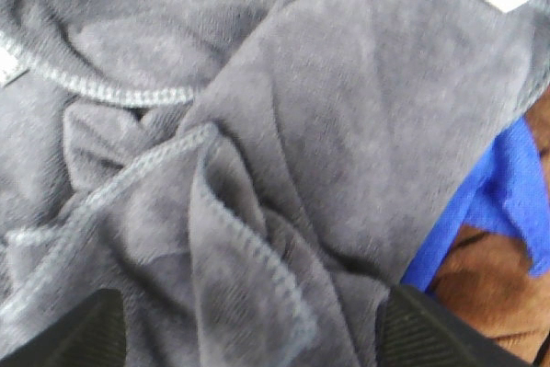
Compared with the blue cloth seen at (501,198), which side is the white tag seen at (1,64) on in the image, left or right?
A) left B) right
A
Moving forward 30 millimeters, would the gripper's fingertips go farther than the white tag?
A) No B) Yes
A
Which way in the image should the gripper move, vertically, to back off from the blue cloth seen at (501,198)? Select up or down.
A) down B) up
A
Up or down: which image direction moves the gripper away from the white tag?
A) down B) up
A
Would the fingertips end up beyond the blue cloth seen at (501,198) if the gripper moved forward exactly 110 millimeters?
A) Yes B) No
A
